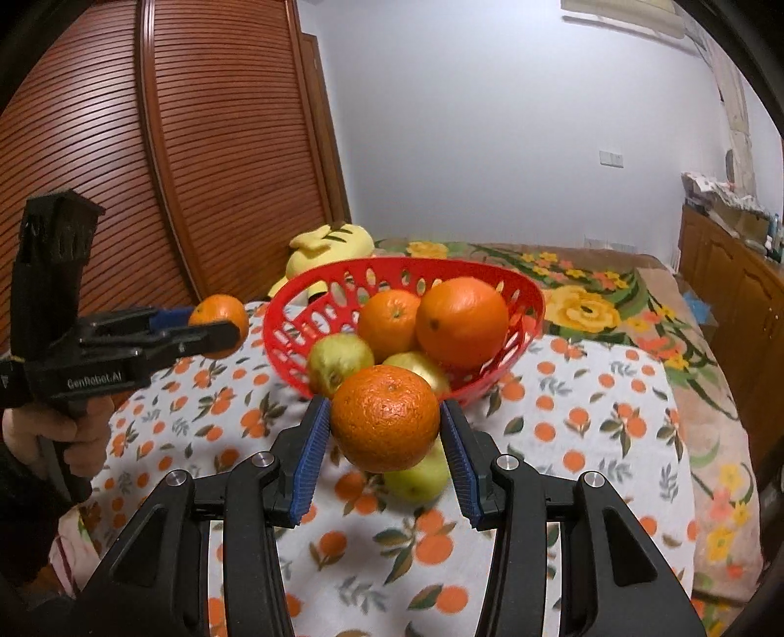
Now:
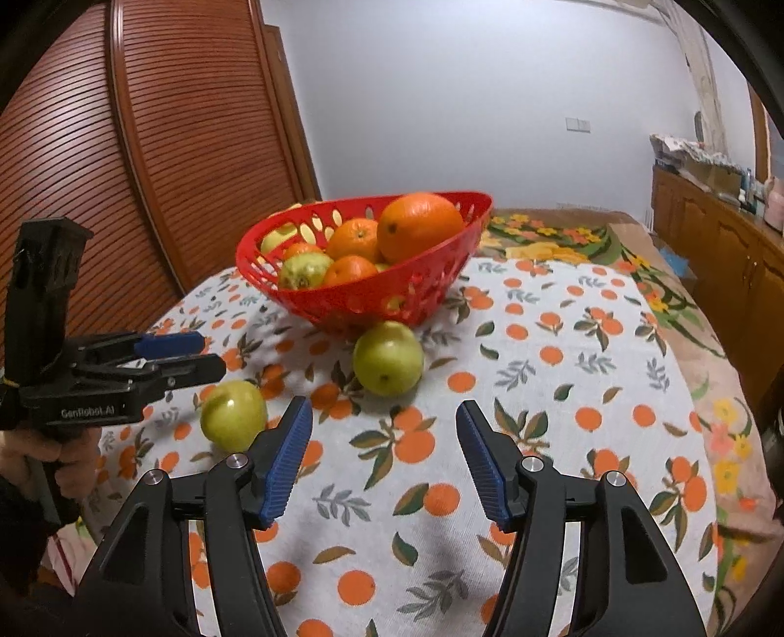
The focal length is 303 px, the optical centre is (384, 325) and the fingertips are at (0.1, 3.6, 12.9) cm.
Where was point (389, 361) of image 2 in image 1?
[420, 477]
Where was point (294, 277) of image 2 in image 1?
[326, 371]
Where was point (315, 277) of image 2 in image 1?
[349, 373]
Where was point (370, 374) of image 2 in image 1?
[399, 485]
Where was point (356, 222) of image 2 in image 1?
[393, 296]
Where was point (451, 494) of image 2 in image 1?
[461, 596]
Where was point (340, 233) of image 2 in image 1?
[374, 307]
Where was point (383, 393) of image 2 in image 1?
[410, 499]
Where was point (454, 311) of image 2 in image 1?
[486, 401]
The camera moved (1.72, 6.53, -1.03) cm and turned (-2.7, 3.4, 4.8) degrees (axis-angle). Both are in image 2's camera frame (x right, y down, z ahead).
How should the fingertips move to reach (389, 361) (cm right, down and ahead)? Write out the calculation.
In image 1: (420, 477)
Lens distortion: too large to triangulate
Depth by eye ≈ 19.4 cm
Right of the camera = (x - centre x) × depth / focal length = (389 - 384) × 19.4 / 303 = 0.3 cm
Down from the camera = (y - centre y) × depth / focal length = (361 - 325) × 19.4 / 303 = 2.3 cm
From the fingertips = (right, down, depth) - fingertips = (0.3, 2.3, 19.4) - (0.1, 3.6, 12.9) = (0.2, -1.3, 6.5) cm
Between the fingers? no
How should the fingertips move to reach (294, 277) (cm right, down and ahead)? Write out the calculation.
In image 1: (326, 371)
Lens distortion: small
With the camera's turn undone = (326, 371) rotated by (2.7, -3.4, -4.8) degrees = (311, 362)
Parallax in y = 362 - 277 = 85 px
Pixels from centre = 362 - 325 = 37 px
Depth = (focal length × move down - pixels from centre × move ahead) / parallax = (303 × 6.53 - 37 × (-1.03)) / 85 = (1978.59 - (-38.11)) / 85 = 2016.7 / 85 = 23.7 cm
Right of the camera ≈ -7.3 cm
Down from the camera ≈ -3.9 cm
From the fingertips = (right, down, depth) - fingertips = (-7.3, -3.9, 23.7) - (0.1, 3.6, 12.9) = (-7.4, -7.5, 10.8) cm
Between the fingers? no
